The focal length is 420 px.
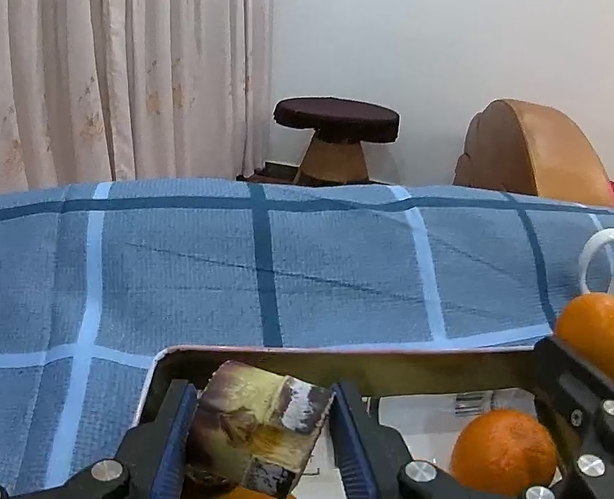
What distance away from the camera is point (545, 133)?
1.11 m

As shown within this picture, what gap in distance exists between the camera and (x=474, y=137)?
69.86 inches

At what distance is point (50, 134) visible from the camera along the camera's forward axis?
106.9cm

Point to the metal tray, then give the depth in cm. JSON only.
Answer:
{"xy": [424, 361], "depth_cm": 17.5}

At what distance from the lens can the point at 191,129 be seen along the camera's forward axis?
1.80 m

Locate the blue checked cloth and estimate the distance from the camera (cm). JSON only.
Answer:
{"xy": [188, 279], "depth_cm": 23.6}

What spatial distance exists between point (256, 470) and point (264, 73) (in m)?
2.46

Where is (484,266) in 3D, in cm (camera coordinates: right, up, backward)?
(12.6, -1.0, -27.6)

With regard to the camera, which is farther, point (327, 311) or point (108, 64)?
point (108, 64)

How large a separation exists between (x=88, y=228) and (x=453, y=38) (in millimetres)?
2343

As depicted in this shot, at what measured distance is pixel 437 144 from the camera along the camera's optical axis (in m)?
2.34

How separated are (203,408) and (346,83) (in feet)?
8.15

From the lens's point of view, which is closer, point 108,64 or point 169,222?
point 169,222

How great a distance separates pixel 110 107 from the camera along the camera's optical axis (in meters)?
1.25

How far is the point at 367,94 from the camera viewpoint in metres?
2.33

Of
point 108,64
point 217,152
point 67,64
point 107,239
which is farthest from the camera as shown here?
point 217,152

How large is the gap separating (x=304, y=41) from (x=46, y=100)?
5.461 ft

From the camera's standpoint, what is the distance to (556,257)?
290mm

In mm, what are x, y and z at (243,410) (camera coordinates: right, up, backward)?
(-14, -38, -92)
